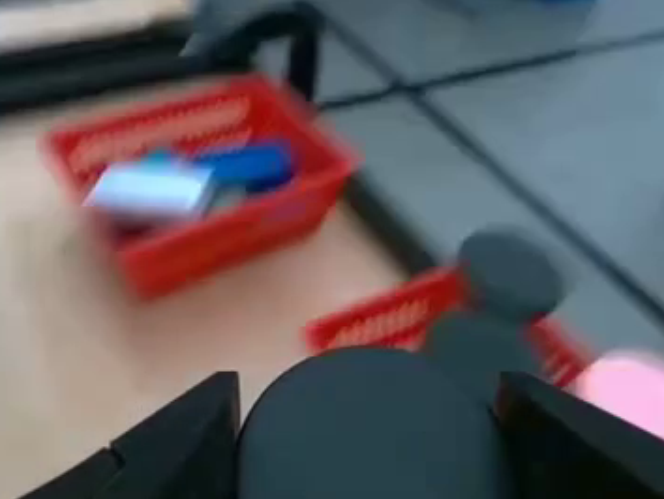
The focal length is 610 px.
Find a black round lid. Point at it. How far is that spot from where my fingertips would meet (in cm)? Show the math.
Where the fingertips would meet: at (369, 398), depth ≈ 10.9 cm
Black round lid: at (374, 498), depth ≈ 8.6 cm
Forward = object depth − fingertip depth = 8.6 − 10.9 = -2.3 cm
Right of the fingertips ≈ -0.2 cm
Down from the fingertips ≈ 1.0 cm
Distance = √(forward² + right² + down²) = √((-2.3)² + (-0.2)² + 1.0²) = 2.5 cm
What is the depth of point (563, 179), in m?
1.79
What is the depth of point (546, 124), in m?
1.97
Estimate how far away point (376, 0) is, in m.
2.44
